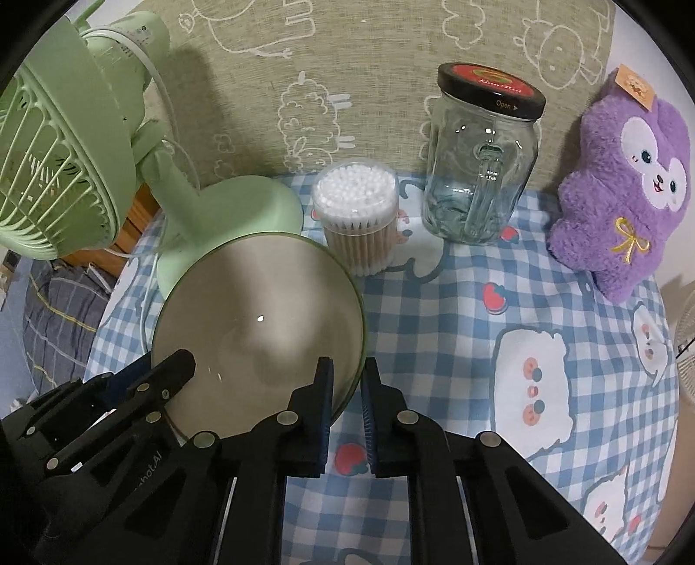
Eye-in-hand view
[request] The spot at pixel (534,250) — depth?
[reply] 7.9 in
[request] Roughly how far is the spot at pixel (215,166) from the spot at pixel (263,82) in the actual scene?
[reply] 5.4 in
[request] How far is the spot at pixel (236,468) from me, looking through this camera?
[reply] 2.4 in
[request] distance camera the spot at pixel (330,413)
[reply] 3.5 in
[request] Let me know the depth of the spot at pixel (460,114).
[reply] 4.7 in
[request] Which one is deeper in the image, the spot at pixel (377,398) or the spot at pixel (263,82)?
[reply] the spot at pixel (263,82)
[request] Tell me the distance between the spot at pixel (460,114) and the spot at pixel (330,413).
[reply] 6.7 in
